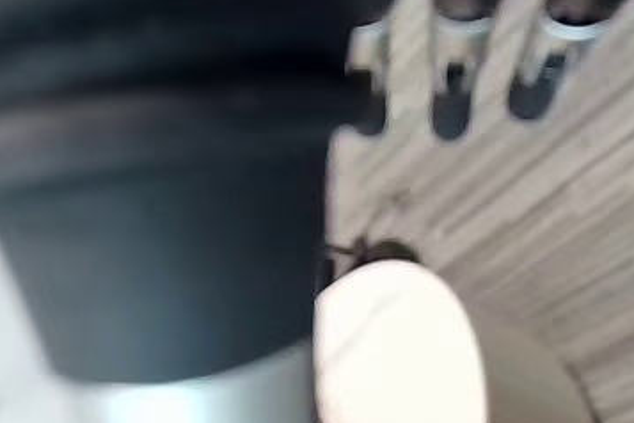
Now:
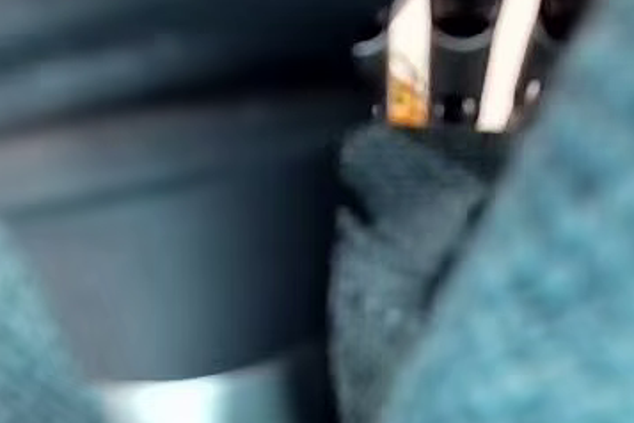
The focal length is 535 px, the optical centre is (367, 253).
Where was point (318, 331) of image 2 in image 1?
on the gripper
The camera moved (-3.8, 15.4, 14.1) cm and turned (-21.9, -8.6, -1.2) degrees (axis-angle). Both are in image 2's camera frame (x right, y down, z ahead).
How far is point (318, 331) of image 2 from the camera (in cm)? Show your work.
In image 1: it moves with the camera, so can't triangulate
Depth by eye ≈ 5.9 cm
